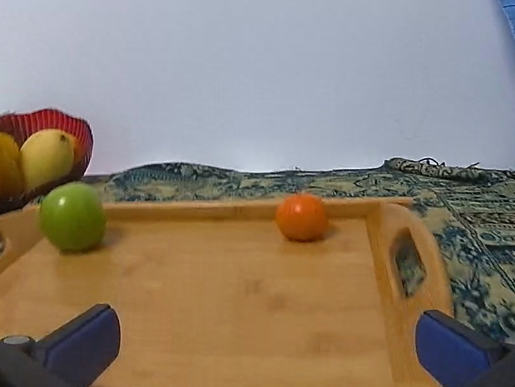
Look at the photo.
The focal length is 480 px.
[request] Which has fewer pixel columns between it and the image's left edge: the orange at <301, 218> or the green apple?
[reply] The green apple.
[request] If the green apple were moved halfway toward the orange at <301, 218>, would it then be left of the orange at <301, 218> in the camera's view?
[reply] Yes.
